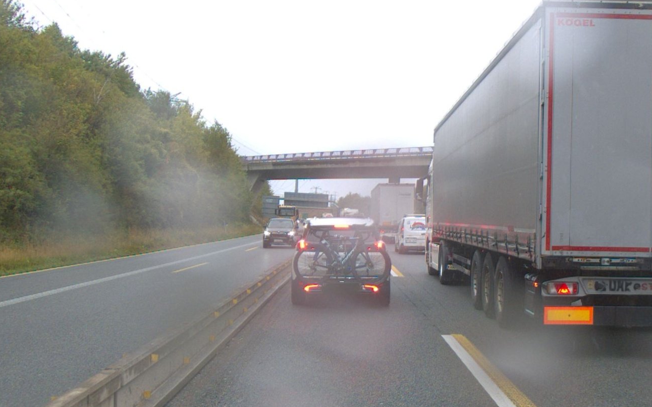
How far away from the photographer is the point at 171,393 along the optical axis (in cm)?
679

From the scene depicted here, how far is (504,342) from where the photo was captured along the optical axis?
925 centimetres

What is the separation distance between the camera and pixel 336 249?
1371 cm

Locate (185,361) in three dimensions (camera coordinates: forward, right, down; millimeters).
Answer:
(7754, -1318, 1420)

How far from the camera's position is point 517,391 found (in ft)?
23.8

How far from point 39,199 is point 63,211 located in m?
1.58

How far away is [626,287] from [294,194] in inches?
216

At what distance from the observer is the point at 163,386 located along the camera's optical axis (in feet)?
21.6

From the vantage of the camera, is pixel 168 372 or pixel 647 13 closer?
pixel 168 372

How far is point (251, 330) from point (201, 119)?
6948 centimetres

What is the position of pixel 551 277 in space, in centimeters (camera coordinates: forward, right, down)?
(909, 256, 79)

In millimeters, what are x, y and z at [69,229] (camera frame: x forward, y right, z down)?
(37879, -11627, 1126)

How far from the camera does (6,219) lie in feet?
107

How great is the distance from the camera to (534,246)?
29.9ft

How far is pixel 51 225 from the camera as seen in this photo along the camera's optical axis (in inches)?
1405

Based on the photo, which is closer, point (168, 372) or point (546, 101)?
point (168, 372)

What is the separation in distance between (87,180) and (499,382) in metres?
33.5

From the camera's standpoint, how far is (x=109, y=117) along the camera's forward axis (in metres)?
53.4

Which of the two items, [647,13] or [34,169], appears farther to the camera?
[34,169]

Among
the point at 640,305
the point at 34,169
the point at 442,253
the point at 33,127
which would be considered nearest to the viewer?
the point at 640,305

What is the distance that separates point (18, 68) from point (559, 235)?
3642cm

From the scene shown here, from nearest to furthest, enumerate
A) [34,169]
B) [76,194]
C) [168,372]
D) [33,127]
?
[168,372] → [34,169] → [76,194] → [33,127]

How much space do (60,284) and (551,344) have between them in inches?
514
